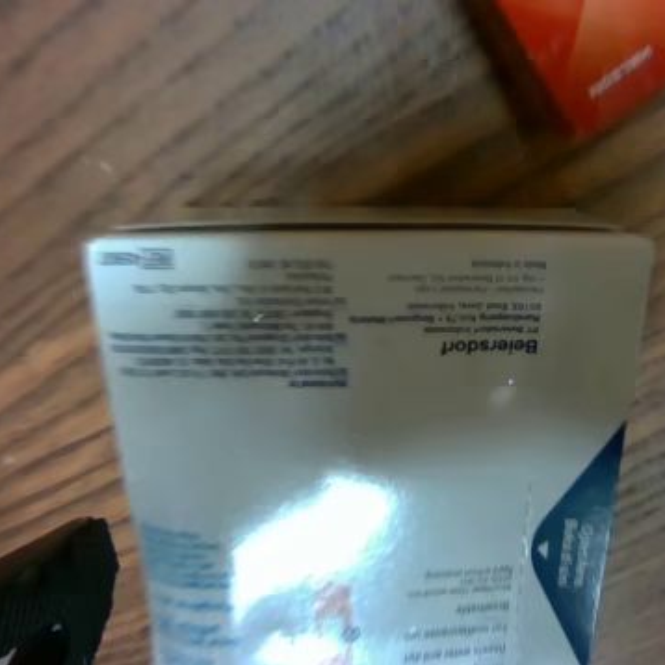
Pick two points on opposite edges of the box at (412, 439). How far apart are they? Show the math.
Actual span ≈ 7.8 cm
Endpoints: (117, 439), (623, 439)
Apparent span = 623 - 117 = 506 px
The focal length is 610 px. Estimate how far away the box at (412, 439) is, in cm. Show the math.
Distance from the camera = focal length × actual span / apparent span = 610 × 7.8 / 506 = 9.4 cm
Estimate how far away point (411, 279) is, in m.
0.08
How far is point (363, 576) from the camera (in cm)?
10.0
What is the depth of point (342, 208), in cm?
11.7
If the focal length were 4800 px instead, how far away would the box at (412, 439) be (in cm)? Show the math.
Distance from the camera = focal length × actual span / apparent span = 4800 × 7.8 / 506 = 74.0 cm
